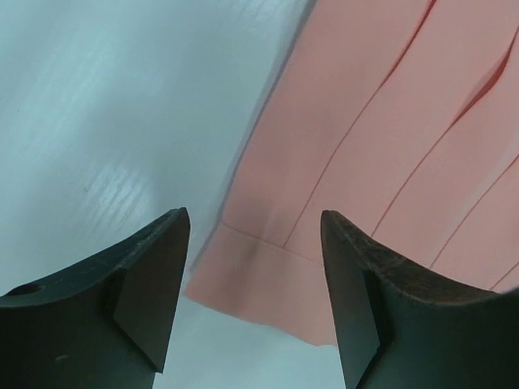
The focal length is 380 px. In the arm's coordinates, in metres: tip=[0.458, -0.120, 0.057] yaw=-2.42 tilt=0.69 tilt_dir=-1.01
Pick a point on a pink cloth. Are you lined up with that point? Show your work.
Pink cloth: pixel (420, 115)
Going straight down, the gripper lands at: (246, 191)
Error right in the picture ~ 0.090 m
Error up in the picture ~ 0.035 m
Picture right, in the arm's axes = (cos(yaw), sin(yaw)) = (cos(-2.42), sin(-2.42)) = (-0.751, -0.661)
Picture up, in the arm's axes = (-sin(yaw), cos(yaw)) = (0.661, -0.751)
Move = error right * picture right + error up * picture up = 0.090 * (-0.751, -0.661) + 0.035 * (0.661, -0.751) = (-0.044, -0.086) m
New position = tip + move = (0.458, -0.120) + (-0.044, -0.086) = (0.414, -0.206) m
Distance to move = sqrt((-0.044)**2 + (-0.086)**2) = 0.097 m
Lined up (within 0.02 m)? 0.097 >= 0.02, so no
